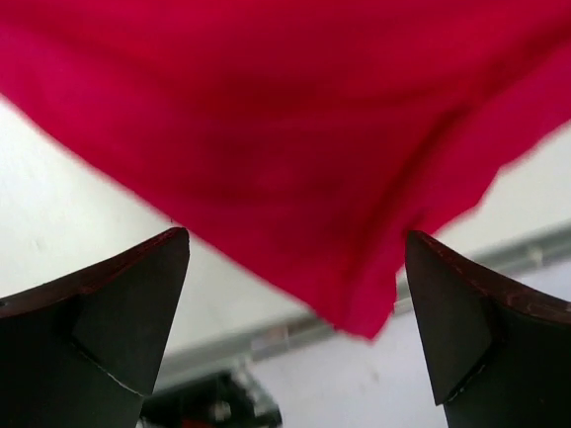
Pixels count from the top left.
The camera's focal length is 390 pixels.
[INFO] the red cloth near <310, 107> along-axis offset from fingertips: 3.5 inches.
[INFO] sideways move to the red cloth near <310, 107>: 0.2 inches right.
